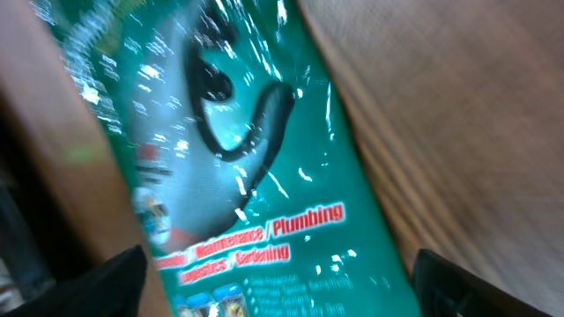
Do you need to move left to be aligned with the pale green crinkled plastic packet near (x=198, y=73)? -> yes
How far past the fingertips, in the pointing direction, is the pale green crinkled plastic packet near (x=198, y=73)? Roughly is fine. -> 0.05 m
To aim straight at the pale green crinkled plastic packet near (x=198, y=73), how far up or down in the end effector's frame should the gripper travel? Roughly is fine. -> up 0.05 m
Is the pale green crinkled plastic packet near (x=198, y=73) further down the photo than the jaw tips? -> no
